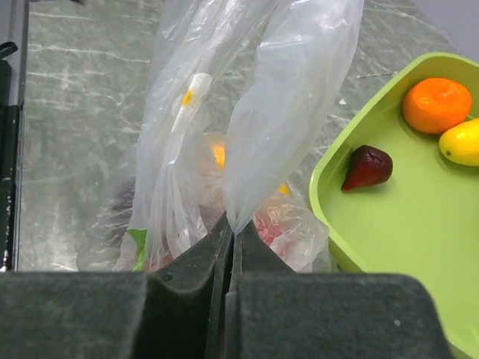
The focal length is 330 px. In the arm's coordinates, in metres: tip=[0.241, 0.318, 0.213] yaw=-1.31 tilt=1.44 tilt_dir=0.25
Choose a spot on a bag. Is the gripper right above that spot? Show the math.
Bag: pixel (281, 108)
Going straight down, the gripper lands at: (236, 218)
Offset right in the picture ≈ 0.010 m
Offset up in the picture ≈ 0.005 m
Picture right, in the arm's axes = (cos(yaw), sin(yaw)) = (cos(-1.31), sin(-1.31)) = (0.258, -0.966)
Picture up, in the arm's axes = (-sin(yaw), cos(yaw)) = (0.966, 0.258)
Move = offset right × picture right + offset up × picture up = 0.010 × (0.258, -0.966) + 0.005 × (0.966, 0.258) = (0.007, -0.008) m
Goal = tip + move = (0.241, 0.318) + (0.007, -0.008) = (0.248, 0.310) m
Distance to move = √(0.007² + (-0.008)²) = 0.011 m
Lined up (within 0.02 m)? 0.011 < 0.02, so yes
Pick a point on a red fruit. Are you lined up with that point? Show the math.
Red fruit: pixel (370, 171)
Going straight down, the gripper lands at: (236, 218)
Offset right in the picture ≈ 0.161 m
Offset up in the picture ≈ 0.144 m
Picture right, in the arm's axes = (cos(yaw), sin(yaw)) = (cos(-1.31), sin(-1.31)) = (0.258, -0.966)
Picture up, in the arm's axes = (-sin(yaw), cos(yaw)) = (0.966, 0.258)
Move = offset right × picture right + offset up × picture up = 0.161 × (0.258, -0.966) + 0.144 × (0.966, 0.258) = (0.181, -0.118) m
Goal = tip + move = (0.241, 0.318) + (0.181, -0.118) = (0.422, 0.200) m
Distance to move = √(0.181² + (-0.118)²) = 0.216 m
Lined up (within 0.02 m)? 0.216 ≥ 0.02, so no
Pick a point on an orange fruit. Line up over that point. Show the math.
Orange fruit: pixel (438, 100)
Going straight down, the gripper lands at: (236, 218)
Offset right in the picture ≈ 0.268 m
Offset up in the picture ≈ 0.251 m
Picture right, in the arm's axes = (cos(yaw), sin(yaw)) = (cos(-1.31), sin(-1.31)) = (0.258, -0.966)
Picture up, in the arm's axes = (-sin(yaw), cos(yaw)) = (0.966, 0.258)
Move = offset right × picture right + offset up × picture up = 0.268 × (0.258, -0.966) + 0.251 × (0.966, 0.258) = (0.312, -0.194) m
Goal = tip + move = (0.241, 0.318) + (0.312, -0.194) = (0.553, 0.124) m
Distance to move = √(0.312² + (-0.194)²) = 0.367 m
Lined up before the move (within 0.02 m)? 0.367 ≥ 0.02, so no
